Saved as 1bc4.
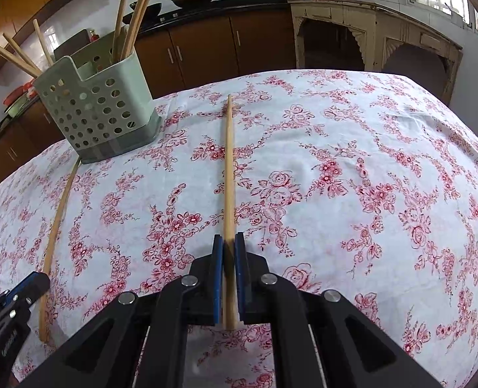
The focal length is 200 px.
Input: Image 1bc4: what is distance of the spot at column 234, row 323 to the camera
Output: About 9.7cm.
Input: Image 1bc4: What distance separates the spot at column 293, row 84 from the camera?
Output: About 27.1cm.
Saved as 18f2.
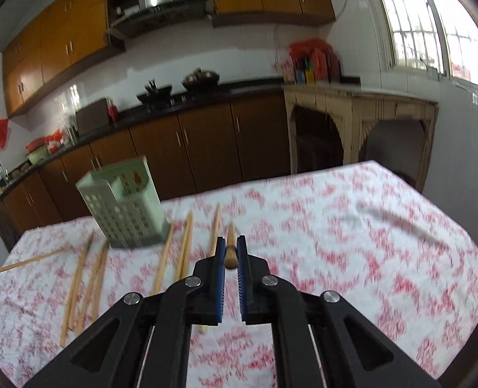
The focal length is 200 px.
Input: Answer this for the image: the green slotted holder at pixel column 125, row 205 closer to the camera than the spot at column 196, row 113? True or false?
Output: True.
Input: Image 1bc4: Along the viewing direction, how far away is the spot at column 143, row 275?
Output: About 12.1cm.
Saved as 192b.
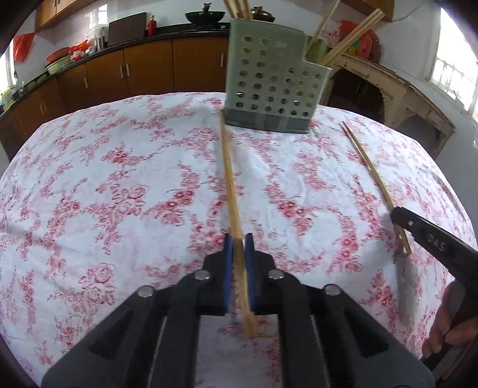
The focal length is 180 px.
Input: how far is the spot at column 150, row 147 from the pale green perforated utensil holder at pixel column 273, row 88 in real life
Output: About 16.0cm.
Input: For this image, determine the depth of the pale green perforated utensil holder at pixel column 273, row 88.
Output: About 18.8cm.
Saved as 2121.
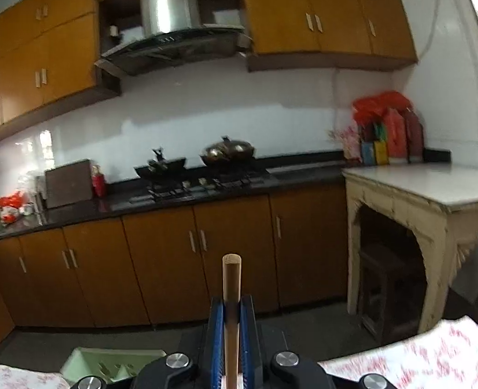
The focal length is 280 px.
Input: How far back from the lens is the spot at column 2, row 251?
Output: About 132.2cm.
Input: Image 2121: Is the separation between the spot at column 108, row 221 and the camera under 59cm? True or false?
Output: False.
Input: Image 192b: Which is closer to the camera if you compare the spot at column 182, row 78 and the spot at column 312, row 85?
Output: The spot at column 312, row 85.
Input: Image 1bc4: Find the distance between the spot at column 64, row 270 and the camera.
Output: About 12.4cm.
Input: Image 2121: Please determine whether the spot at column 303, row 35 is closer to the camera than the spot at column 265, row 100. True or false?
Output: True.
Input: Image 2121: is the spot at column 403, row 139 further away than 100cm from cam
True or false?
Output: True.
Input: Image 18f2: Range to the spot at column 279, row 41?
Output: About 151.2cm.
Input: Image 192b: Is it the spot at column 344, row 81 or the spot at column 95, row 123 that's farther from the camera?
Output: The spot at column 344, row 81.
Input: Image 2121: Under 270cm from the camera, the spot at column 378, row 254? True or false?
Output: True.
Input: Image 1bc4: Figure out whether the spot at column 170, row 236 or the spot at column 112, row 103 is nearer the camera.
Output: The spot at column 170, row 236.
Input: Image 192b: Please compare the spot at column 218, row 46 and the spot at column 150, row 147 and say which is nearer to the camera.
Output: The spot at column 150, row 147.
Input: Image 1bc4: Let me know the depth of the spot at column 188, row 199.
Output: About 15.7cm.
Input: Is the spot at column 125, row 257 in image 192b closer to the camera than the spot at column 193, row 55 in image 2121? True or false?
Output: True.
